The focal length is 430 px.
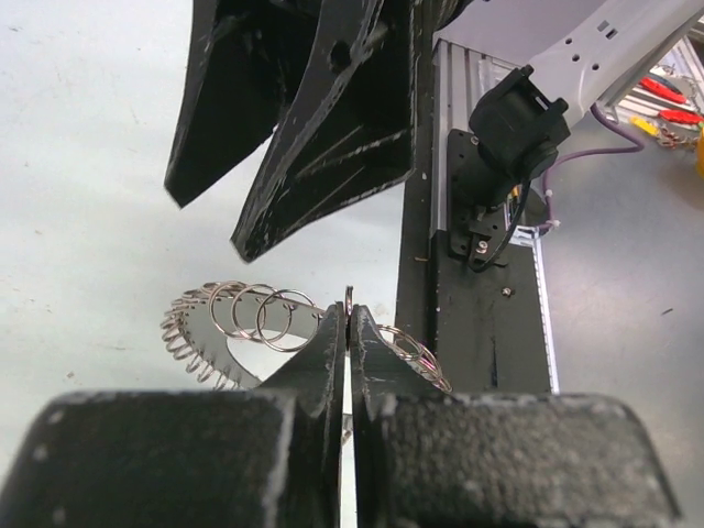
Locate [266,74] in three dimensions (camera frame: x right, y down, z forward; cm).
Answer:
(-3.9, -8.5, 18.8)

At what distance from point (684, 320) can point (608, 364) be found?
144 millimetres

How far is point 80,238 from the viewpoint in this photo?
372 millimetres

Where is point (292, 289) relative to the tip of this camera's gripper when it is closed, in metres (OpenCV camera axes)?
(-0.057, 0.003, 0.247)

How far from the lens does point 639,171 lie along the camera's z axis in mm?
632

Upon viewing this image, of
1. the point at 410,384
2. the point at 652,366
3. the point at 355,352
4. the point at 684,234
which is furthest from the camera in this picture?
the point at 684,234

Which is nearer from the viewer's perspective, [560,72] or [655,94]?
[560,72]

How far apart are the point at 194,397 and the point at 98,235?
40.5cm

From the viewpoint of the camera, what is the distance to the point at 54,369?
31.5cm

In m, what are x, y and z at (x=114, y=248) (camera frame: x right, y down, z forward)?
(-0.212, -0.017, 0.375)

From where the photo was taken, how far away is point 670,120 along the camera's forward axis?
732mm

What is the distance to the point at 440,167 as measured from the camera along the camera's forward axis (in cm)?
52.3

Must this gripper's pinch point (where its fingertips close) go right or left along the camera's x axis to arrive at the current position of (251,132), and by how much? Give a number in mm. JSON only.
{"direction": "left", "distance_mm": 46}

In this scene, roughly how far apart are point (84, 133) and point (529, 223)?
0.496 meters

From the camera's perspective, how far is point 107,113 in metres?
0.447

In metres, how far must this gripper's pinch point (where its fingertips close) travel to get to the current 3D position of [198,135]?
0.100

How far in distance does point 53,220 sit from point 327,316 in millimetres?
355

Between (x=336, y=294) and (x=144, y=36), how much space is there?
0.405 meters

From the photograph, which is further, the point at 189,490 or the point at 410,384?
the point at 410,384

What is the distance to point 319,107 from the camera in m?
0.136

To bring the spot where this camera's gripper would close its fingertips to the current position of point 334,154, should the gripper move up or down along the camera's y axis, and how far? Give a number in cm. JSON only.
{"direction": "up", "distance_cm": 6.0}

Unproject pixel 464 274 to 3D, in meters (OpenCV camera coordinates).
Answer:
(0.114, 0.007, 0.450)

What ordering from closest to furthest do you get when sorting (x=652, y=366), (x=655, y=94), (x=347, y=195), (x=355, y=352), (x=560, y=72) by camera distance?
(x=355, y=352)
(x=347, y=195)
(x=560, y=72)
(x=652, y=366)
(x=655, y=94)

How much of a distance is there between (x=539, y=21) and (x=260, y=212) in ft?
2.183

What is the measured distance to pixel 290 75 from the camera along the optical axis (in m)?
0.195

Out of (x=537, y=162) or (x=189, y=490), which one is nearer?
(x=189, y=490)

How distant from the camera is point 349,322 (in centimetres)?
13.3
